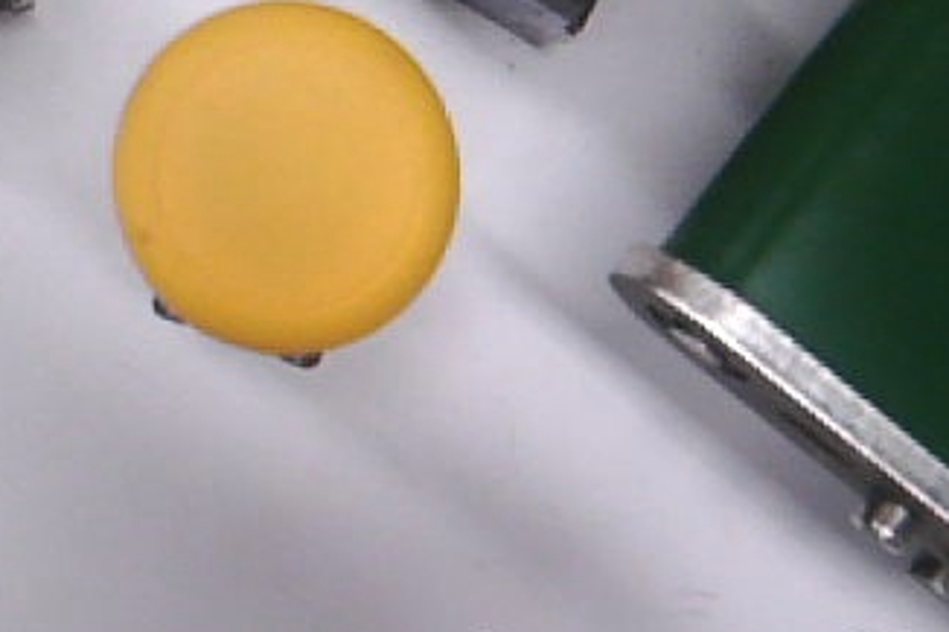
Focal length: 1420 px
**Estimate the round yellow-capped push button's real width, not how big it looks in the image. Roughly is fine. Spell it out.**
thirty-seven millimetres

**distance from camera to the round yellow-capped push button? Roughly is fine. Spell it out.**
one hundred fifty-six millimetres

